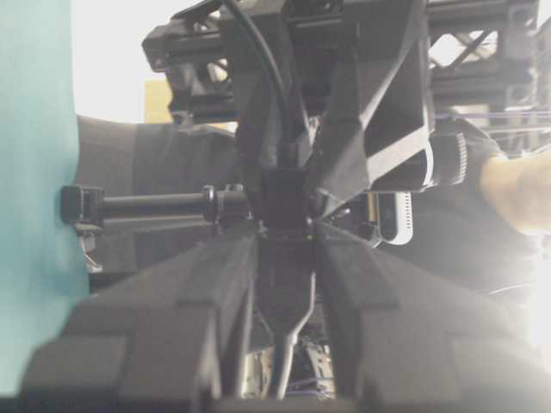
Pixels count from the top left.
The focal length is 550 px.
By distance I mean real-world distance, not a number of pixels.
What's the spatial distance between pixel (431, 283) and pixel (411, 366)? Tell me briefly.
Roughly 2.5 centimetres in a straight line.
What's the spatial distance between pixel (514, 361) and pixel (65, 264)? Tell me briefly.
Roughly 46.7 centimetres in a straight line.
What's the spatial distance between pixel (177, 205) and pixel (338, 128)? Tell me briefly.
Roughly 40.2 centimetres in a straight line.
